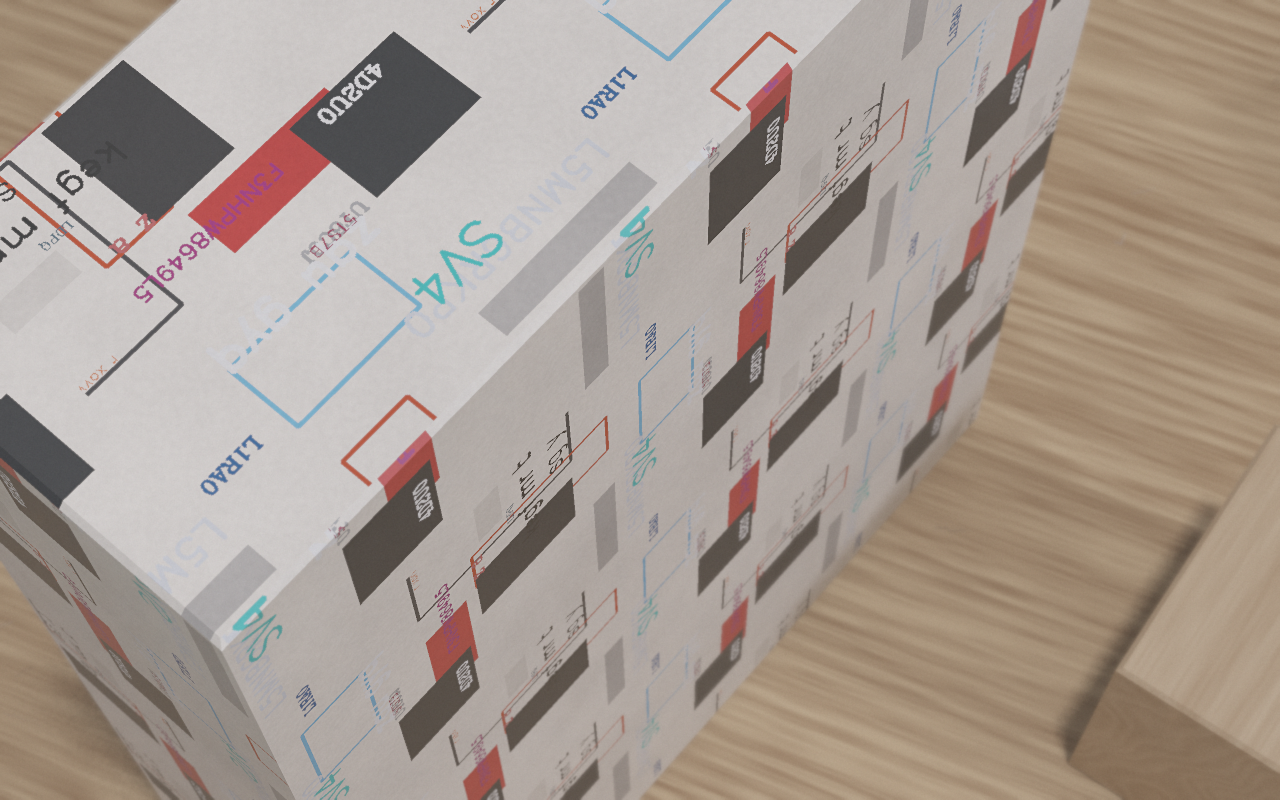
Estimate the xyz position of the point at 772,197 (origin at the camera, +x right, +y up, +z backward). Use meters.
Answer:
(0.016, 0.024, -0.295)

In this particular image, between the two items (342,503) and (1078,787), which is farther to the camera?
(1078,787)

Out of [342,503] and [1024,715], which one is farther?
[1024,715]

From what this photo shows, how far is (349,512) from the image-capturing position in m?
0.250

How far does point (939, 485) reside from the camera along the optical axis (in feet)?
1.584

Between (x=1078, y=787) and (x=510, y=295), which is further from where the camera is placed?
(x=1078, y=787)

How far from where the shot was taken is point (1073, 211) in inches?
20.01

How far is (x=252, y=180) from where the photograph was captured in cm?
26.6

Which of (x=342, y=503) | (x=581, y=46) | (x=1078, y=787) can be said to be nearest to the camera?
(x=342, y=503)

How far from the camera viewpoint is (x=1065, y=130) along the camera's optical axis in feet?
1.695

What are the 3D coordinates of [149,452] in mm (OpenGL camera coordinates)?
(-50, -5, -253)

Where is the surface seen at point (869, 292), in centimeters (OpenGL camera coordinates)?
(3.3, 1.6, -36.0)

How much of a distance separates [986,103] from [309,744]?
0.134 meters

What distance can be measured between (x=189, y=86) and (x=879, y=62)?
8.2cm

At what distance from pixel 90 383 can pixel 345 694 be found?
0.165ft

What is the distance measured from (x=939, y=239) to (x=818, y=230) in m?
0.059

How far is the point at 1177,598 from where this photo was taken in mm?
414

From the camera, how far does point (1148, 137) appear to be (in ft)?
1.692

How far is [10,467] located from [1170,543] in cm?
28.0

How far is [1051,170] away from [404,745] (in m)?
0.247

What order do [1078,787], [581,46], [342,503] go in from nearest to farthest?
[342,503], [581,46], [1078,787]

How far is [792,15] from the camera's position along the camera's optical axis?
0.901 feet

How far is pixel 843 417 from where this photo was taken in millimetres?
396
